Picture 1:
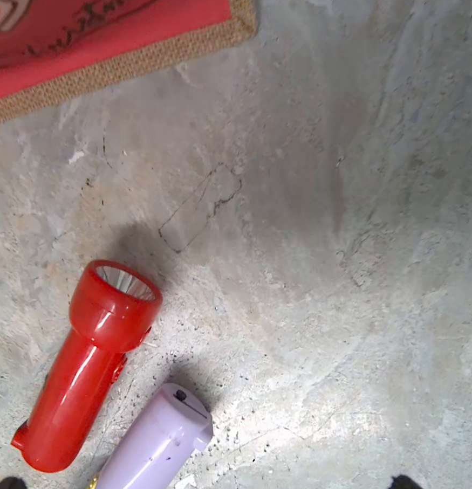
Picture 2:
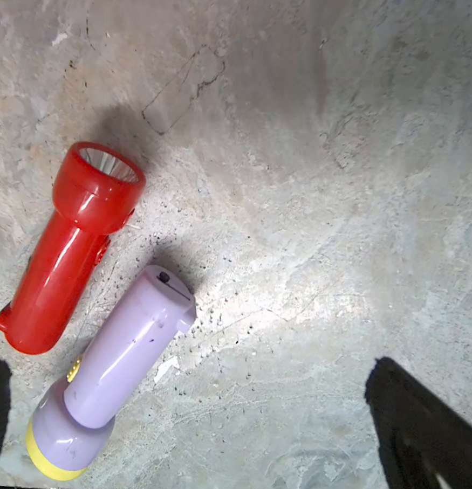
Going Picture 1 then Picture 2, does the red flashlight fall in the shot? no
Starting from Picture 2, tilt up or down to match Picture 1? up
